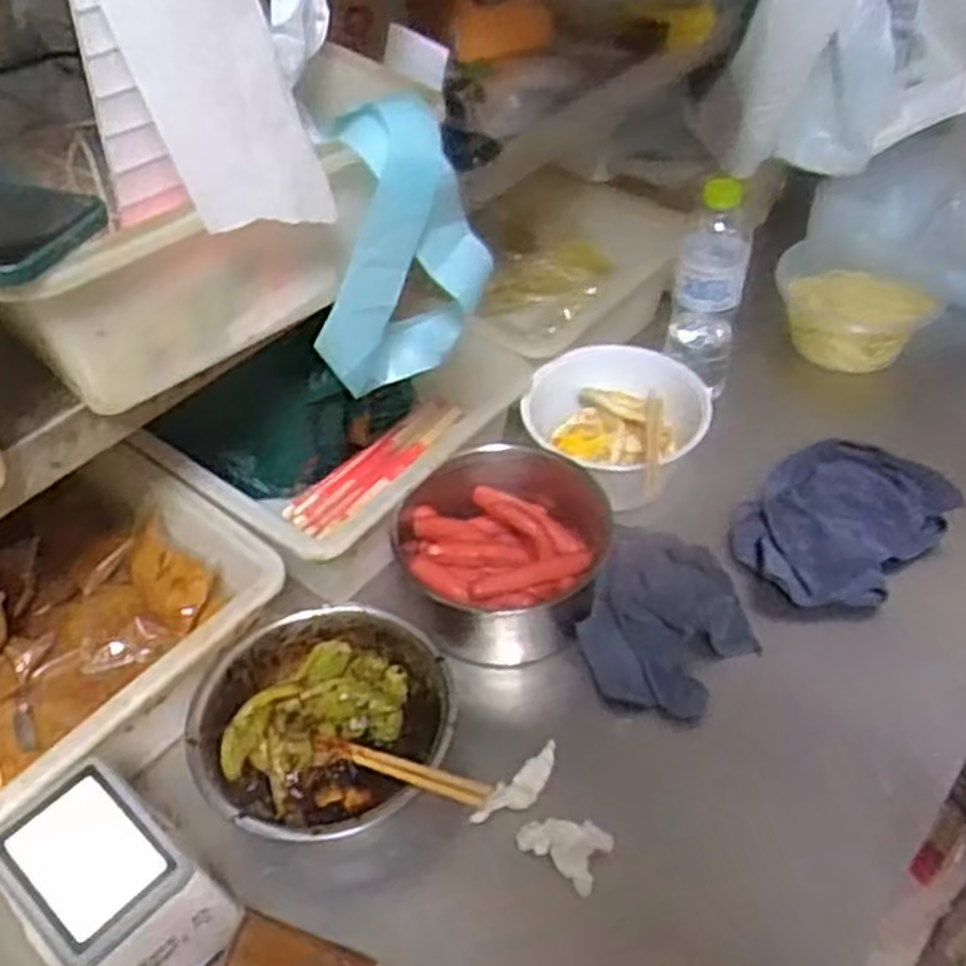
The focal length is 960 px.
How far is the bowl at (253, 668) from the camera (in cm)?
69.9
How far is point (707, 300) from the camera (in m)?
0.871
